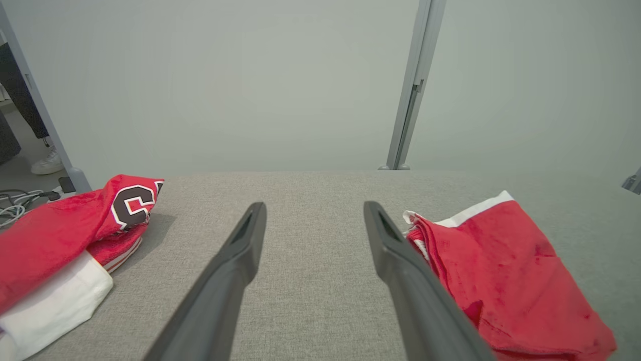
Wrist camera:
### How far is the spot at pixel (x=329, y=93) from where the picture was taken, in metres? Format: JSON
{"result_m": 0.67}

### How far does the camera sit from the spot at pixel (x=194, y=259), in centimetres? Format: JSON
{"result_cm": 27}

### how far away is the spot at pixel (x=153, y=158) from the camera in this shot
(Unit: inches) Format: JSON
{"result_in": 28}

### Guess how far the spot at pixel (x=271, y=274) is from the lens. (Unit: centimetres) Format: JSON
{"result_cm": 25}

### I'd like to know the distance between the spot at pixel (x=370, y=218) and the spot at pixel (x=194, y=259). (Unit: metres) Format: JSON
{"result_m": 0.24}

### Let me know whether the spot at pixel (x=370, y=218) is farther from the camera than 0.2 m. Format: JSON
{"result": false}

